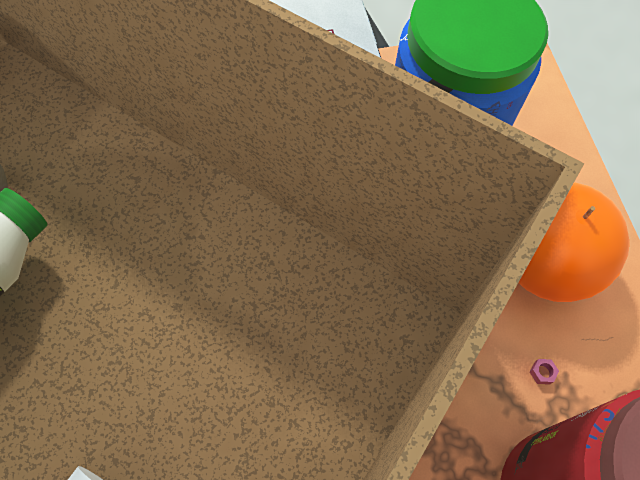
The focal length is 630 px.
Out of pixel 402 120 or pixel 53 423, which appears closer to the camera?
pixel 402 120

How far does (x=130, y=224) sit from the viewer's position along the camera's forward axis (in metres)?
0.395

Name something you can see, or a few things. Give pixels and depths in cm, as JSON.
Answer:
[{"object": "nut", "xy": [550, 368], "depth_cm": 36.2}]

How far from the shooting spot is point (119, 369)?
357 mm

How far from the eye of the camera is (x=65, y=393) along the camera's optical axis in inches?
13.82

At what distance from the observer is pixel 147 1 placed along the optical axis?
0.297 m

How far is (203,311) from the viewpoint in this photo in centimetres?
37.2

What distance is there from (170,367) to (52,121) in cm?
19.1

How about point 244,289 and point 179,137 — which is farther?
point 179,137

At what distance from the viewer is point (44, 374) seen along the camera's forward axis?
0.355 meters

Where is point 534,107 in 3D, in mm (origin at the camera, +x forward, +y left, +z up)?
(442, -150, 92)

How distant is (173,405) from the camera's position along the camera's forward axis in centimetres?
34.9

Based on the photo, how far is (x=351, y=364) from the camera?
361 millimetres

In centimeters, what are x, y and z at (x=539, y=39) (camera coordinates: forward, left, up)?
(29.2, -10.1, 9.2)

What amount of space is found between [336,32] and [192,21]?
117 millimetres

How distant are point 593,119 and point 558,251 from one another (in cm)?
108.7

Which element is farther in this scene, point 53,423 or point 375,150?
point 53,423

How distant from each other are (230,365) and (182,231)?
91 millimetres
